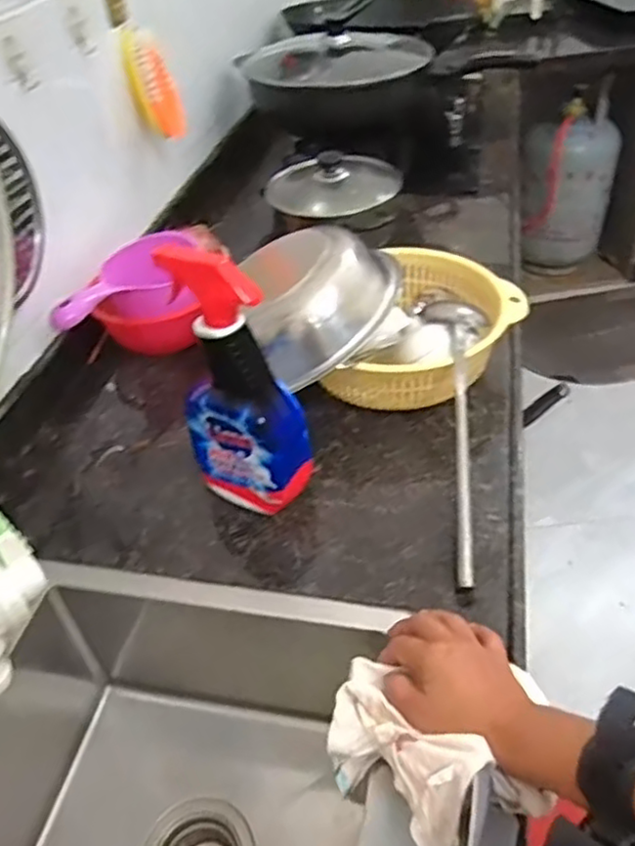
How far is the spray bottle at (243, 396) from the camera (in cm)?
63.5
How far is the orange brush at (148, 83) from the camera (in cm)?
103.5
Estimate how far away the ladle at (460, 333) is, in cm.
68.7
